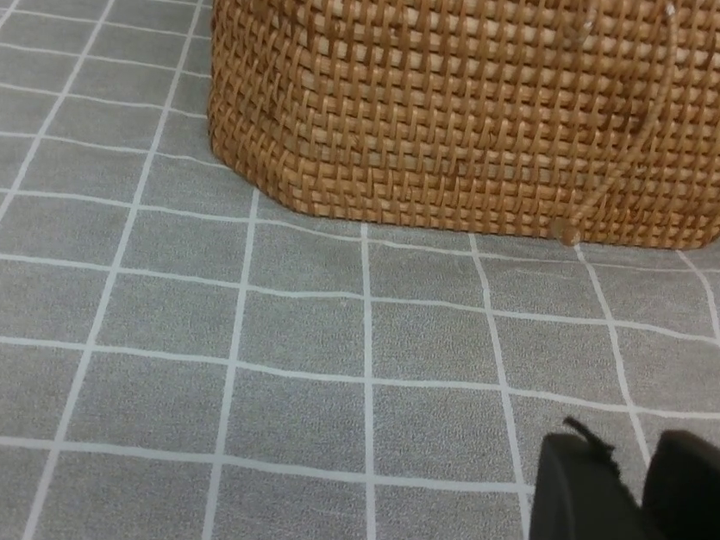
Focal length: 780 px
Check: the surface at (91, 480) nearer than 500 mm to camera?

yep

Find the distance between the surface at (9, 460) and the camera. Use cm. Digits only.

22.2

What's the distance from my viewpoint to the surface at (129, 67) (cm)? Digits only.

39.6

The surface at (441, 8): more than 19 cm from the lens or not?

yep

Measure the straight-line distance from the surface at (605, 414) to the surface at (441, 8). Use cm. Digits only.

15.4

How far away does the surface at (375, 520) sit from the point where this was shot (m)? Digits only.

0.231

